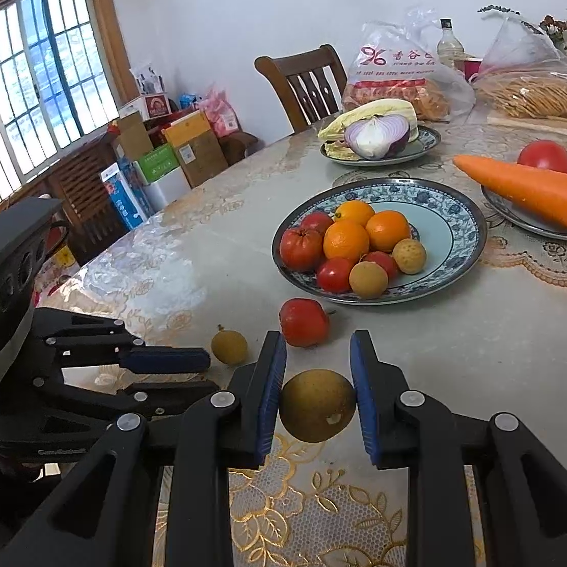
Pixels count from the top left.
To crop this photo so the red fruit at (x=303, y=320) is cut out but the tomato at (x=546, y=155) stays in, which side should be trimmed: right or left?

left

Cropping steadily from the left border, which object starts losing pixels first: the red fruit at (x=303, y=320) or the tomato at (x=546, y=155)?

the red fruit

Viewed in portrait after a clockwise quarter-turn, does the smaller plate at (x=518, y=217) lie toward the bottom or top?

bottom

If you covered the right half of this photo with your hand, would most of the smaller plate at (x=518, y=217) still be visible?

no

